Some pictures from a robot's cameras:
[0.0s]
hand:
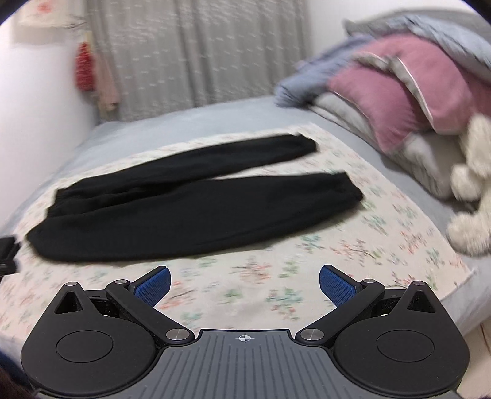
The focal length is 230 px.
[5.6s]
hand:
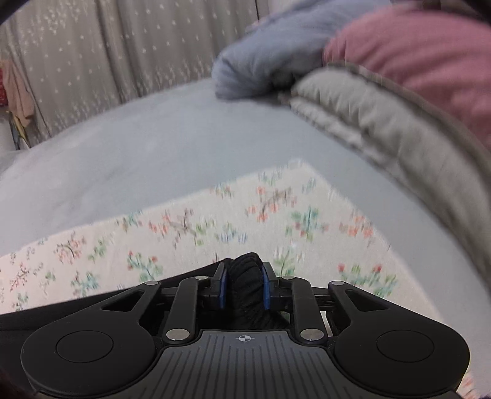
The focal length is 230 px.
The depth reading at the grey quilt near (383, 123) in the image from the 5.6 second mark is 22.1 cm.
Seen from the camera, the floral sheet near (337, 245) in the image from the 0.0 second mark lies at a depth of 32.3 cm.
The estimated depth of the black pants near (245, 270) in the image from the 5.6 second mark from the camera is 14.0 cm.
